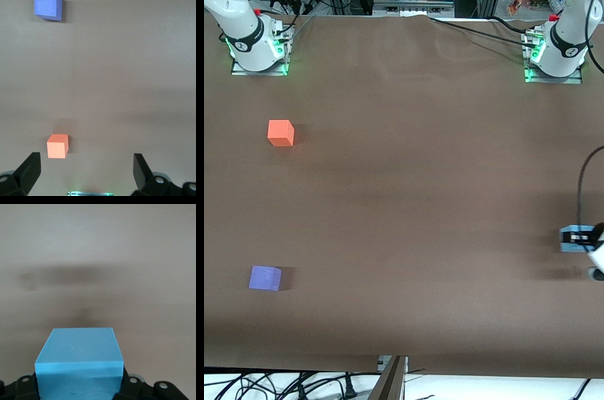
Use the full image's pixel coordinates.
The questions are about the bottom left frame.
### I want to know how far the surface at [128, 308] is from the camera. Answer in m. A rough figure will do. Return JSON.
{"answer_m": 0.28}

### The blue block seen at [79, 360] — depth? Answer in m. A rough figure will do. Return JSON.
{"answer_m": 0.12}

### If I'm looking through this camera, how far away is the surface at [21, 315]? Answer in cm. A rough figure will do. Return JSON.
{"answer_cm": 26}

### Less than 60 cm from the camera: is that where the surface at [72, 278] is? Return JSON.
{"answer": true}

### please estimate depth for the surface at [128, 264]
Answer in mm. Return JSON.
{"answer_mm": 258}

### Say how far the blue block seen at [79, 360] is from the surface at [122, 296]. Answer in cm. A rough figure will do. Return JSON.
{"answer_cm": 17}

